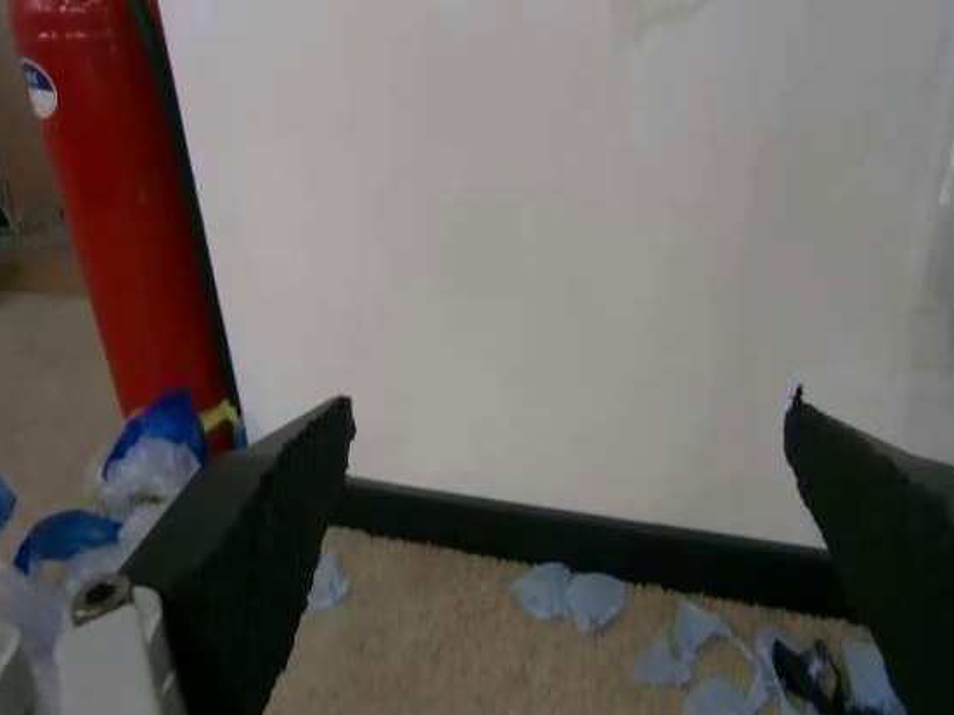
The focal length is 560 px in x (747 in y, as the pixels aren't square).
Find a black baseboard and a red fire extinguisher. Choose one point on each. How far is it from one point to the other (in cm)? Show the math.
Black baseboard: at (762, 572), depth ≈ 49.1 cm
Red fire extinguisher: at (104, 108), depth ≈ 51.1 cm
Gap in the image plane ≈ 67.2 cm
Depth gap = 51.1 - 49.1 = 2.0 cm
Straight-line distance = √(gap in the image plane² + depth gap²) = √(67.2² + 2.0²) = 67.2 cm
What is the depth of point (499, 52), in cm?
42.9
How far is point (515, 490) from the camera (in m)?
0.549
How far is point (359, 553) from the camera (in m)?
0.584
